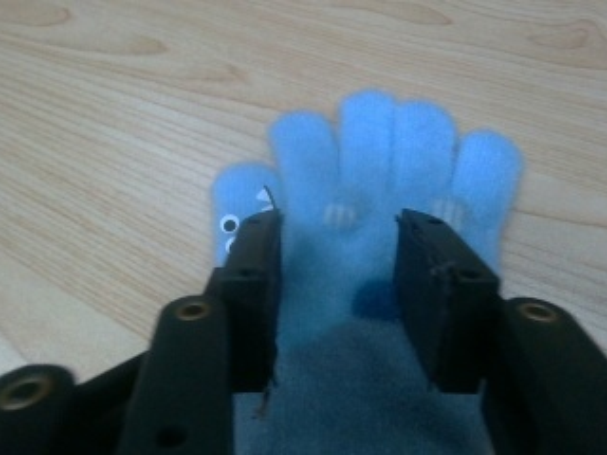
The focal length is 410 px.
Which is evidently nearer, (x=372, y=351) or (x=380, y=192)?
(x=372, y=351)

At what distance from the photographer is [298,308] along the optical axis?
0.290ft

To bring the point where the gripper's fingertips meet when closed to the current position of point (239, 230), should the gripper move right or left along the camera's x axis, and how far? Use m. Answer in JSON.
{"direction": "left", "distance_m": 0.021}

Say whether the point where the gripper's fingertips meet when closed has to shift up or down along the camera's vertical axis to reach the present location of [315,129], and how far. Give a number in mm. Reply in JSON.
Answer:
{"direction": "up", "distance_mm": 37}

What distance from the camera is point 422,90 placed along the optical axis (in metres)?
0.14

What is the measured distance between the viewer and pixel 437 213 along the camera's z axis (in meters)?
0.11

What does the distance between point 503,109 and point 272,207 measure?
0.281ft

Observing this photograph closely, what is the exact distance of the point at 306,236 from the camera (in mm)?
109

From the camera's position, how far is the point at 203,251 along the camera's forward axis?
0.12 meters

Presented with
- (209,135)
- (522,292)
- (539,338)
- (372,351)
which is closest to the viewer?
(539,338)

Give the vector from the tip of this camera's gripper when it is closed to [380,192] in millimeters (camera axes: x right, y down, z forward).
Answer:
(14, -16, 3)

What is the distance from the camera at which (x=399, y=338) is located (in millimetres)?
84

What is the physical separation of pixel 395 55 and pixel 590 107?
0.221 feet

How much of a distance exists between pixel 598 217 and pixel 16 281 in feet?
0.56

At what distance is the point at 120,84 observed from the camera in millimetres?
153

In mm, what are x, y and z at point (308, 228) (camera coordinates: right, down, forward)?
(1, 0, 111)

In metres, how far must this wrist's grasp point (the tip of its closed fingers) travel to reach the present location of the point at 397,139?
0.04

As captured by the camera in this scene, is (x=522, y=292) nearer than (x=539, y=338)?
No

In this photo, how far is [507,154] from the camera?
12.3 cm

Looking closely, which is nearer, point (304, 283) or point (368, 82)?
point (304, 283)

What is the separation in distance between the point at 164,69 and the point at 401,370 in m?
0.14

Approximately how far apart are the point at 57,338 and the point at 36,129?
0.08 m

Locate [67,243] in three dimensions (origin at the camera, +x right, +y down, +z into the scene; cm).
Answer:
(-7.2, 0.5, 12.4)

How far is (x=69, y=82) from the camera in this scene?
0.507ft

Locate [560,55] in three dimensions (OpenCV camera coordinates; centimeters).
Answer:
(9.2, -6.2, 14.8)

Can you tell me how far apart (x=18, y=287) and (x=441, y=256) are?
0.12m

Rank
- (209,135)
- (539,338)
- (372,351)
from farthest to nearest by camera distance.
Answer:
(209,135) → (372,351) → (539,338)
